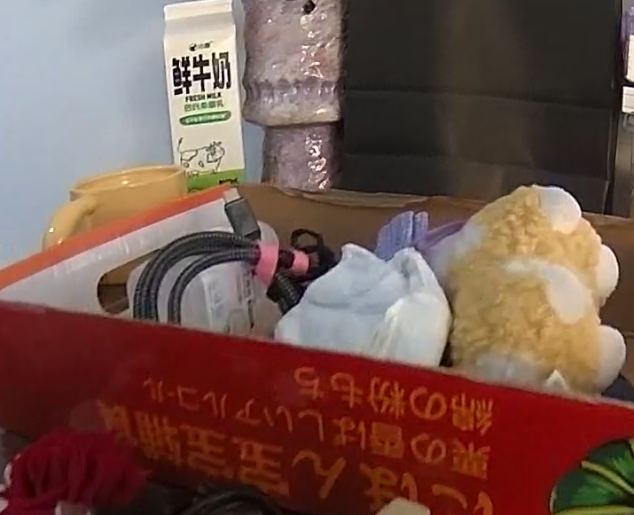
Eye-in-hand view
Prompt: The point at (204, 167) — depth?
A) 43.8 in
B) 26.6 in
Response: B

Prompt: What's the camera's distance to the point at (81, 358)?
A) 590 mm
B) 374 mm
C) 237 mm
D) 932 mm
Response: C

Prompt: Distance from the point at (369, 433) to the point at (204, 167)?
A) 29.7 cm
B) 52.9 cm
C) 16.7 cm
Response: B

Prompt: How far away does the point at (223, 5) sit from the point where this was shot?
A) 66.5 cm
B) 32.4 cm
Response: A

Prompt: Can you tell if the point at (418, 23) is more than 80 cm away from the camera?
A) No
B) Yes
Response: A

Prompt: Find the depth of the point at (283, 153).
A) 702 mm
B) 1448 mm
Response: A

